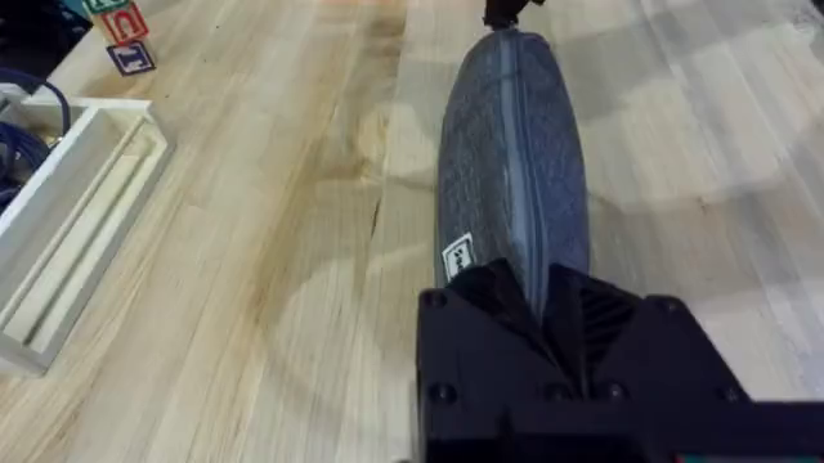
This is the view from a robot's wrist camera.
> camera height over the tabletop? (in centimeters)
23.9
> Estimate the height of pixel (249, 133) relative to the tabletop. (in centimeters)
0.0
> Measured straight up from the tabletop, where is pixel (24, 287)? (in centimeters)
2.0
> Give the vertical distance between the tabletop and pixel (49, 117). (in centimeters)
3.3
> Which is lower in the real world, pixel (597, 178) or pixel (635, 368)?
pixel (597, 178)
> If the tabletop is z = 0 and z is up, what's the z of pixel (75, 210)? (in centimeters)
1.9
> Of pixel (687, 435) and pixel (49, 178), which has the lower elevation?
pixel (49, 178)
